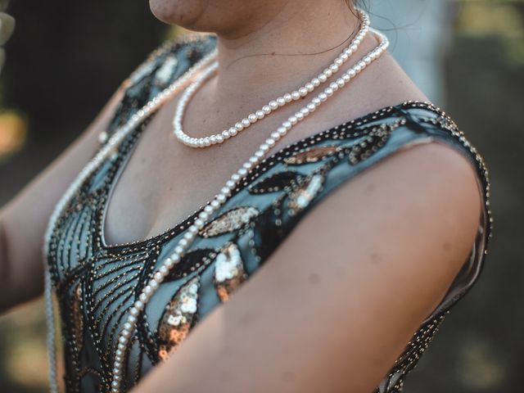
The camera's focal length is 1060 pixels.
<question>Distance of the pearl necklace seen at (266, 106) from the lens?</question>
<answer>64.8 centimeters</answer>
